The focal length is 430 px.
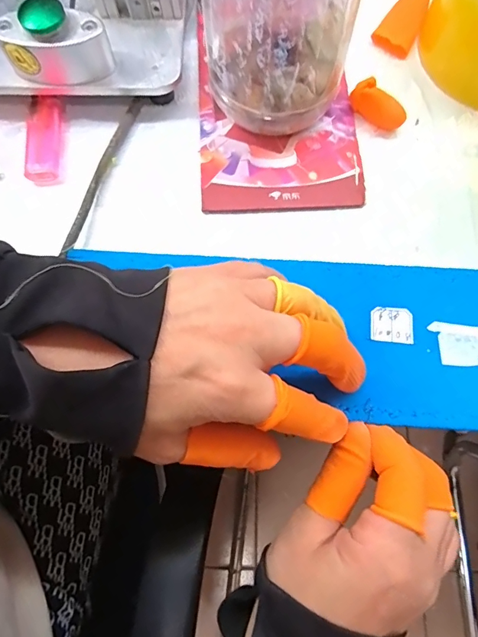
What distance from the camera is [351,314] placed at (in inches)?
8.30

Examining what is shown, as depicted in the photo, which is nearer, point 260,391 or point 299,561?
point 260,391

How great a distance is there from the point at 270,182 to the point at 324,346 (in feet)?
0.408

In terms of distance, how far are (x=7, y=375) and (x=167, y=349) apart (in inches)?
2.14

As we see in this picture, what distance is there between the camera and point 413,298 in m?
0.212

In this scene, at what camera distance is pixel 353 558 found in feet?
0.535

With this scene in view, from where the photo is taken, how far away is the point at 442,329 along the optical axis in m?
0.208

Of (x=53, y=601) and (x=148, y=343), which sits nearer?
(x=148, y=343)

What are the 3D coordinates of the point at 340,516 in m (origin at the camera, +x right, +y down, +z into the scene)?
(0.045, 0.087, 0.185)

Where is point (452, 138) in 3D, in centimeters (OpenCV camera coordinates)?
(12.8, -10.8, 25.5)

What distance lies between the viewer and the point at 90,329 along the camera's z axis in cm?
14.1

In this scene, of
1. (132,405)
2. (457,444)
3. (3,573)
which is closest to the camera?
(132,405)

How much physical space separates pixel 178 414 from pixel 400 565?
0.101 metres

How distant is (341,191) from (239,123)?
2.92 inches

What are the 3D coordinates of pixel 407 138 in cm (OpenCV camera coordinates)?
(10.1, -10.8, 25.6)

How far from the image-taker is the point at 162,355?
0.149 metres

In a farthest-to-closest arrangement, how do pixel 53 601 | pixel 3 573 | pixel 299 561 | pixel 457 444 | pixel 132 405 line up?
pixel 457 444, pixel 53 601, pixel 3 573, pixel 299 561, pixel 132 405

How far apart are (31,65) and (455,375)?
0.274 m

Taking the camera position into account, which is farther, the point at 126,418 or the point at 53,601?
the point at 53,601

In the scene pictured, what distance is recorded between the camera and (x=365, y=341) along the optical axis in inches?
8.14

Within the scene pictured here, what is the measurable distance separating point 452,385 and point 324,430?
0.072 m

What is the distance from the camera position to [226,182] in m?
0.246

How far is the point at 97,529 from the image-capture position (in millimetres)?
352
